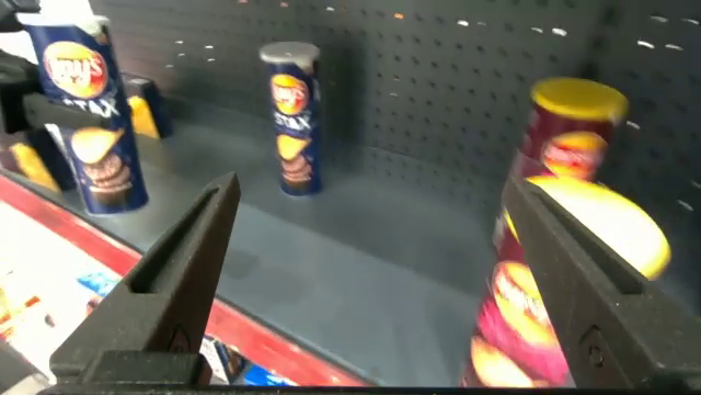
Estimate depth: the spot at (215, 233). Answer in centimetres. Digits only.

10.4

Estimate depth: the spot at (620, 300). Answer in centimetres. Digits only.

7.6

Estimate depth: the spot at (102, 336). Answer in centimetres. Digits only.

6.7

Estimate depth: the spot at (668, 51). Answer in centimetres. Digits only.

33.8

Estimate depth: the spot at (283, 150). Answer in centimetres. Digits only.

47.9

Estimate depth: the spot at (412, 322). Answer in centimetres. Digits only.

37.1

